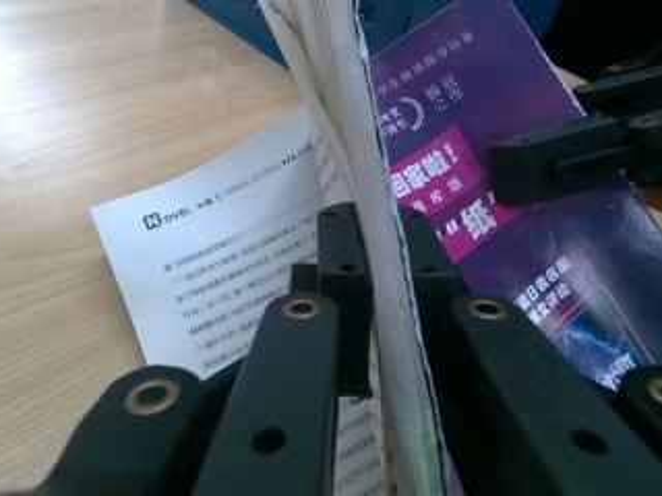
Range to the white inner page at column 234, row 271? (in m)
0.193m.
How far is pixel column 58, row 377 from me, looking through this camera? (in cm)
15.8cm.
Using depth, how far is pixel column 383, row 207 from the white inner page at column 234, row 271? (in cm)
12.3cm.
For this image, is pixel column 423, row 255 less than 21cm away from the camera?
Yes.
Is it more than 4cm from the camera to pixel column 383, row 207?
Yes.
